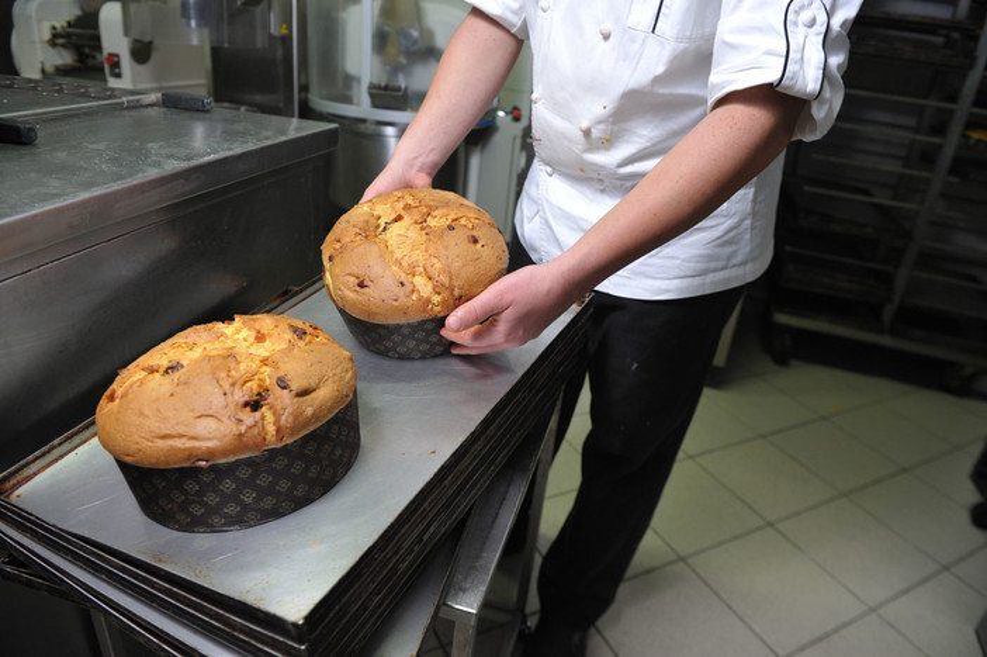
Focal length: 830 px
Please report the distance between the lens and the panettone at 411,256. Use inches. 44.0 in
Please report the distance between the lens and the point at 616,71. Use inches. 47.1 in
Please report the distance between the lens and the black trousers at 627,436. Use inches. 57.0 in
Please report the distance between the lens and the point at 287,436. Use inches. 33.9 in
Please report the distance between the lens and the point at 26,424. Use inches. 39.1 in
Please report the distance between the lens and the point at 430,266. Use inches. 43.6 in
